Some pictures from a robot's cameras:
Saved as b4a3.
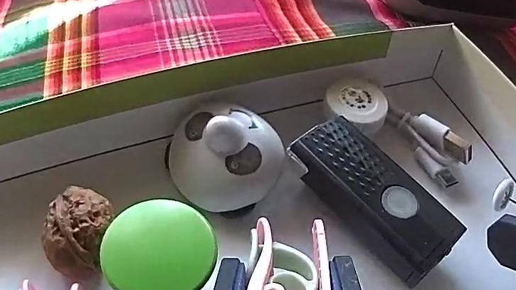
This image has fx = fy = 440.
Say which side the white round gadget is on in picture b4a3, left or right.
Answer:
right
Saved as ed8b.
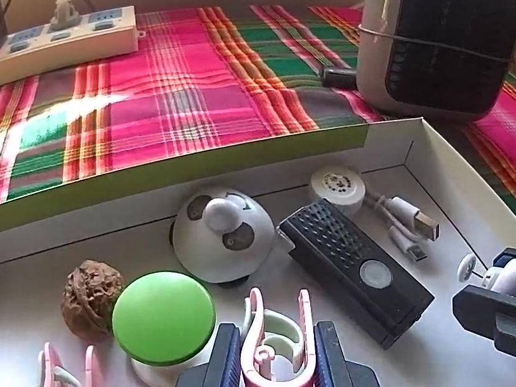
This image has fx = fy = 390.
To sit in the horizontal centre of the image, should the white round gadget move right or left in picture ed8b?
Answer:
left
